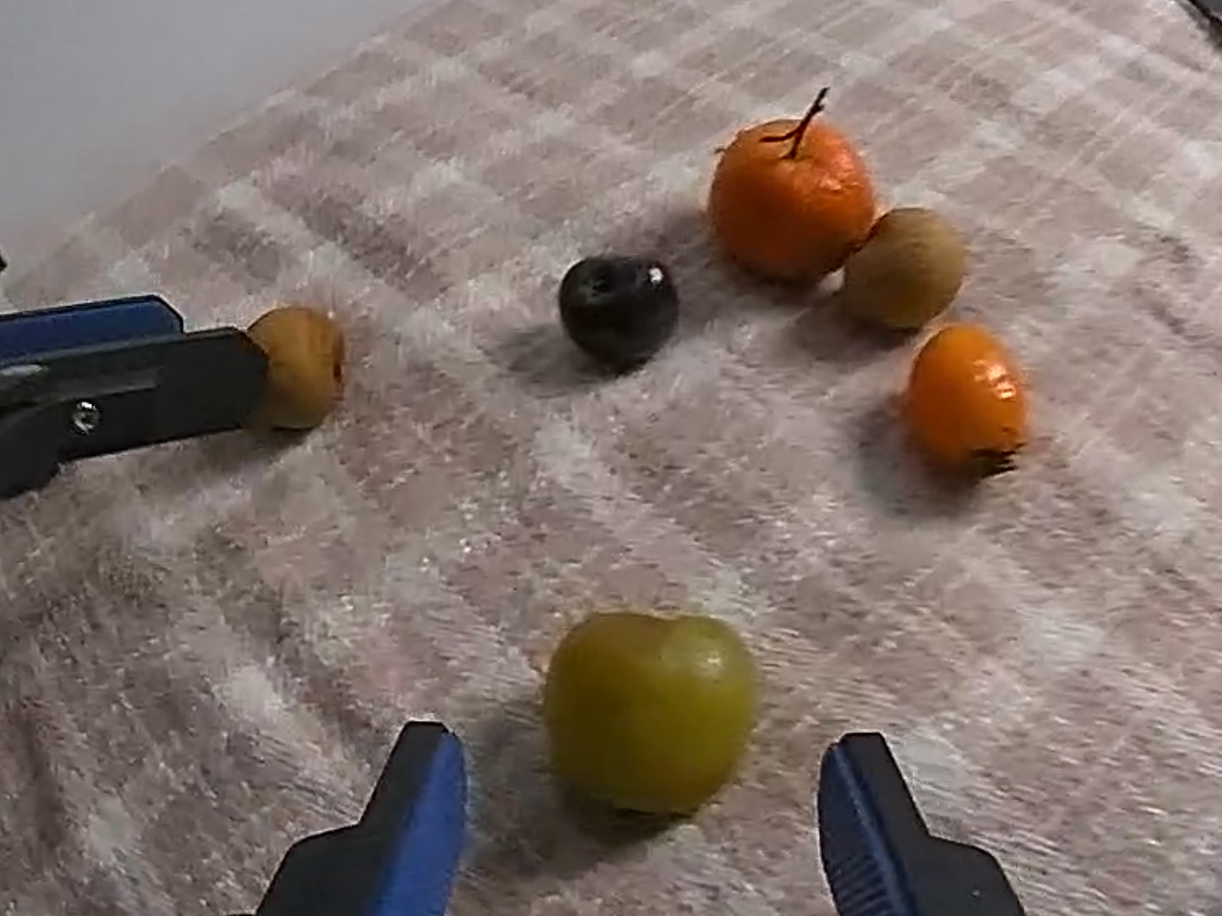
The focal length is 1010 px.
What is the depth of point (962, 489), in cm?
19.1
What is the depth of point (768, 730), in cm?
16.5
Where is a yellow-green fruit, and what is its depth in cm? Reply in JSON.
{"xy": [646, 704], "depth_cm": 14.7}
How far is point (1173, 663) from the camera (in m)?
0.16
